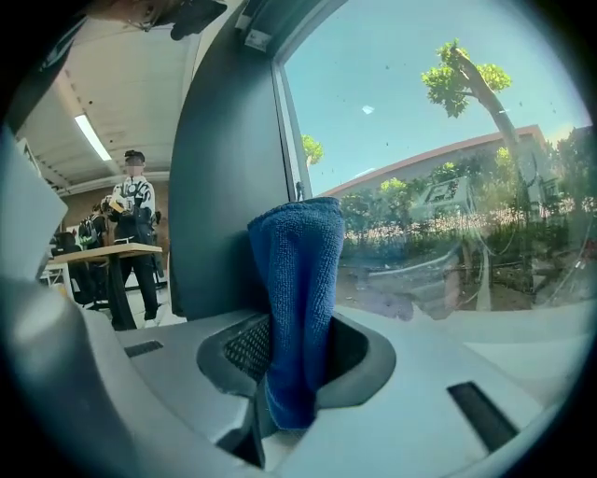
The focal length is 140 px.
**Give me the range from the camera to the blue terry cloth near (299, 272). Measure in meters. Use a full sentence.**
The blue terry cloth near (299, 272) lies at roughly 0.080 m from the camera.

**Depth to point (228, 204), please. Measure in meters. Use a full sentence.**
The camera sees point (228, 204) at a depth of 0.115 m.

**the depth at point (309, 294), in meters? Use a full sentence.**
Along the camera's viewing axis, point (309, 294) is 0.076 m out.

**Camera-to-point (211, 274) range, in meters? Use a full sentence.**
The camera sees point (211, 274) at a depth of 0.104 m.

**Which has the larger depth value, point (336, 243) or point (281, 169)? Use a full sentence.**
Of point (336, 243) and point (281, 169), the one sitting further away is point (281, 169).

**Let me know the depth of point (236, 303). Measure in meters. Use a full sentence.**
Seen from the camera, point (236, 303) lies at a depth of 0.109 m.

